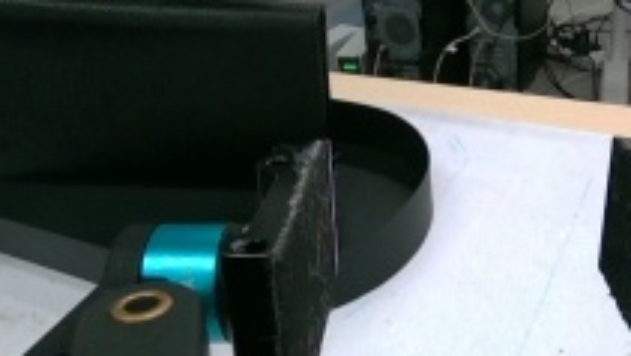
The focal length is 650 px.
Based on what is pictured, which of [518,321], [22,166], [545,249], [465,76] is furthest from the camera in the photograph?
[465,76]

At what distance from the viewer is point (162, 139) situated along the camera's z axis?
1.131 ft

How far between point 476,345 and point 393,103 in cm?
26.2

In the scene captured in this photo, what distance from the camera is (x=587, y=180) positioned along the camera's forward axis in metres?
0.33

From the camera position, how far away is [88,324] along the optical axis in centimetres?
7.3

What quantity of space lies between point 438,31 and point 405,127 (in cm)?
139.0

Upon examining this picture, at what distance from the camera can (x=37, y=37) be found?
12.66 inches

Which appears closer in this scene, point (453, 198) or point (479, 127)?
point (453, 198)

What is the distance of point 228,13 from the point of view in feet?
0.99

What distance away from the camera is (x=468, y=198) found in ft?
1.11

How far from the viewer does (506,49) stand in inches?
67.41

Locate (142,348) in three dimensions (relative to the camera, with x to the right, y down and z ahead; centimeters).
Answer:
(-1.7, 1.7, 6.8)

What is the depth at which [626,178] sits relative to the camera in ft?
0.34

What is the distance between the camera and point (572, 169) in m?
0.34

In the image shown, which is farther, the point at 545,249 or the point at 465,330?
the point at 545,249

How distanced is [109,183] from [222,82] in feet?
0.33

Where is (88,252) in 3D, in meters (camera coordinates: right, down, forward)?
(-0.103, 0.035, 0.319)

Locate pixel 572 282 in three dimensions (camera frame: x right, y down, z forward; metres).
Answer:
(0.113, 0.046, 0.272)

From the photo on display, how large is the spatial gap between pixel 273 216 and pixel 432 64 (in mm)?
1666

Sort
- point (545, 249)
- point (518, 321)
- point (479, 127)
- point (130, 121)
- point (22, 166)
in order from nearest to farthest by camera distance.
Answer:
point (518, 321) → point (545, 249) → point (130, 121) → point (22, 166) → point (479, 127)

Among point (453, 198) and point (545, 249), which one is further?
point (453, 198)

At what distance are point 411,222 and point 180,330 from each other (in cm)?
23.3

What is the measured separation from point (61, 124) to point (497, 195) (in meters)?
0.22
